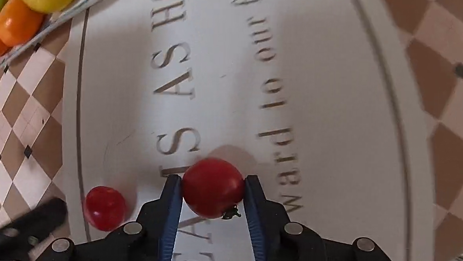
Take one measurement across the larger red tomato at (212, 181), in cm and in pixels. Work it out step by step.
True span ≈ 3.1 cm
Edge pixels: (212, 218), (213, 158)
Span in pixels = √((213 - 212)² + (218 - 158)²) = 60 px
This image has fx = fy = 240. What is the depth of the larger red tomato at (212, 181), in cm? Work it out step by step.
Distance = focal length · true span / span in pixels = 240 · 3.1 / 60 = 12.4 cm
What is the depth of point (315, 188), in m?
0.125
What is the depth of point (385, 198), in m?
0.112
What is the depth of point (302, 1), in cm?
14.6
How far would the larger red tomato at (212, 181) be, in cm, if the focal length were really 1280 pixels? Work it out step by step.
Distance = focal length · true span / span in pixels = 1280 · 3.1 / 60 = 66.1 cm
